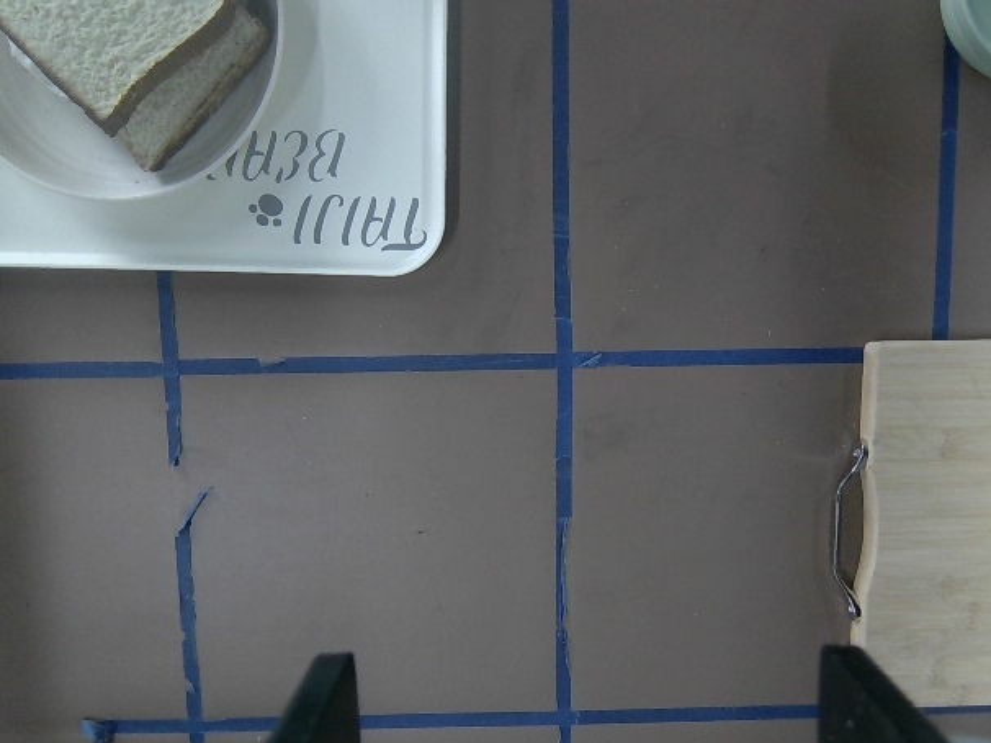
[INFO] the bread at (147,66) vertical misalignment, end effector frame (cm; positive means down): -20
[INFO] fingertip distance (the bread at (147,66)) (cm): 38
